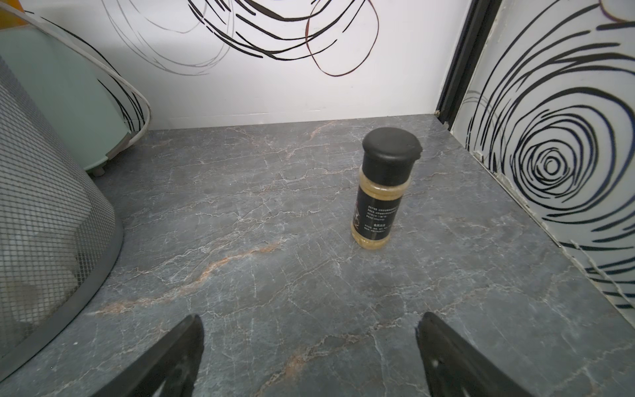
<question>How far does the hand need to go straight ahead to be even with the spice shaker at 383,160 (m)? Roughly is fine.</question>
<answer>0.09 m.</answer>
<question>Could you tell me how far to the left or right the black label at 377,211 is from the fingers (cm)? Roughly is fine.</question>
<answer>Right 6 cm.</answer>
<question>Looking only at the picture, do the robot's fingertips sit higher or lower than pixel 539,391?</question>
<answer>Higher.</answer>
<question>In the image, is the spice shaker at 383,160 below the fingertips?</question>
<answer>No.</answer>
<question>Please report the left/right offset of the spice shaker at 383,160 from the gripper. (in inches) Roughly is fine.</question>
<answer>Right 2 in.</answer>
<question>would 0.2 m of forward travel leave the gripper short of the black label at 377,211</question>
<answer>No.</answer>
